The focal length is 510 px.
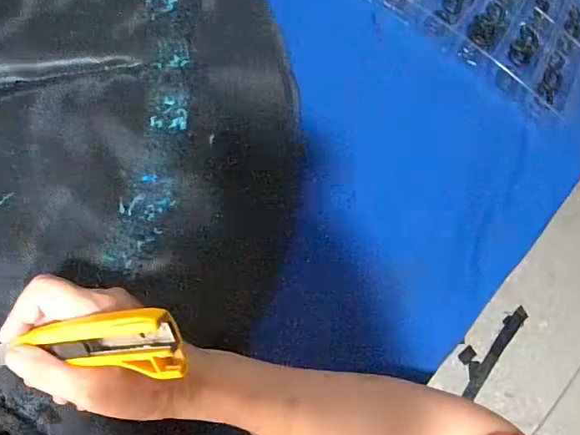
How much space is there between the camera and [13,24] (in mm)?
437

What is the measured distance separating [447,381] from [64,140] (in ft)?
3.498

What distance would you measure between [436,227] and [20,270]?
1.197ft

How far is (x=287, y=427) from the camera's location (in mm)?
314

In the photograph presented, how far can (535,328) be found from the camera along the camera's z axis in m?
1.274

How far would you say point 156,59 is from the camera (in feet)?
1.473

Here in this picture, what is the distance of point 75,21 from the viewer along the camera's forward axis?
0.449 metres

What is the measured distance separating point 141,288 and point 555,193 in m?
0.446

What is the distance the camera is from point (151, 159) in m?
0.410

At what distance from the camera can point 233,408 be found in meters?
0.309

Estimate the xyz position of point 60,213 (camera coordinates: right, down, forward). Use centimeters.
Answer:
(-18.1, -0.8, 37.7)

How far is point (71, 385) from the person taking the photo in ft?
0.897

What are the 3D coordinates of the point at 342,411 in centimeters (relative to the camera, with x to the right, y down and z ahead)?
(3.5, 12.8, 32.0)

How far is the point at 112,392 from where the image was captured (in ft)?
0.919

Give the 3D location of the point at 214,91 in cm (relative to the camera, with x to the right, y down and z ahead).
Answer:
(-6.7, -11.4, 44.7)
